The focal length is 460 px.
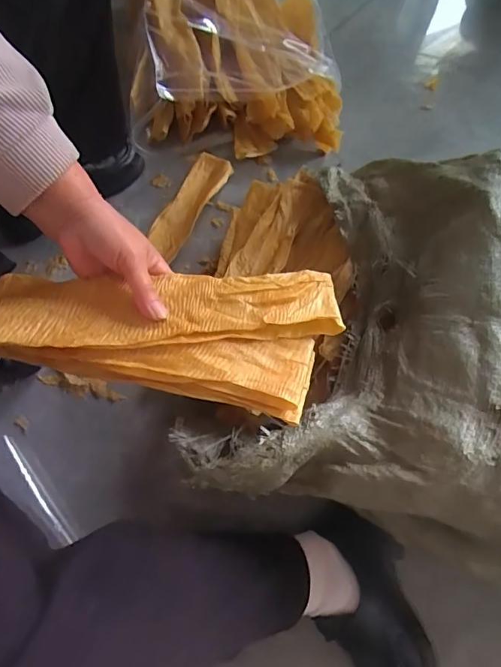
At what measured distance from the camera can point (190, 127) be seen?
0.806 metres

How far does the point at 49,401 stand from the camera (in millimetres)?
701

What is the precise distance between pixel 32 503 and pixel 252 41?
32.10 inches

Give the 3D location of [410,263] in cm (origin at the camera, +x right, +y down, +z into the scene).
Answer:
(19.0, -8.3, 53.5)

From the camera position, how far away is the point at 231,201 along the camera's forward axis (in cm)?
77.1

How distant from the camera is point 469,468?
407 mm

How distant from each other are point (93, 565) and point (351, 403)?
298 mm

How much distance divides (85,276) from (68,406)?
1.078 feet

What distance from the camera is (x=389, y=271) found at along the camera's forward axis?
55.0 centimetres

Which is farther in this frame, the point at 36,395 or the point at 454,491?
the point at 36,395

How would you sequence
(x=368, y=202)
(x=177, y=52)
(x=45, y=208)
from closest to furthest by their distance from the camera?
(x=45, y=208)
(x=368, y=202)
(x=177, y=52)

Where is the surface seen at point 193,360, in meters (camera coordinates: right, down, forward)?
(-0.047, 0.023, 0.389)

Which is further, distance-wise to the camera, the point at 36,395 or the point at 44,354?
the point at 36,395

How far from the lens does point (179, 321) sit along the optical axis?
407mm

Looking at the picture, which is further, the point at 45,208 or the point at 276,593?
the point at 276,593

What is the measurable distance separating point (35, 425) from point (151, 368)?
15.48 inches

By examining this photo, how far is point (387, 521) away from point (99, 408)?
0.432 m

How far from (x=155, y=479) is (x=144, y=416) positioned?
0.297 ft

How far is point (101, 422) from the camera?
694mm

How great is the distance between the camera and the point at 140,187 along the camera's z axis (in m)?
0.821

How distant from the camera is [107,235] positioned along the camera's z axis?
15.91 inches

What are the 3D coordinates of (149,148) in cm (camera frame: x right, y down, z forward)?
(-18.3, -33.8, 85.4)

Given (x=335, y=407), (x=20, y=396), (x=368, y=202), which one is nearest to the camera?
(x=335, y=407)
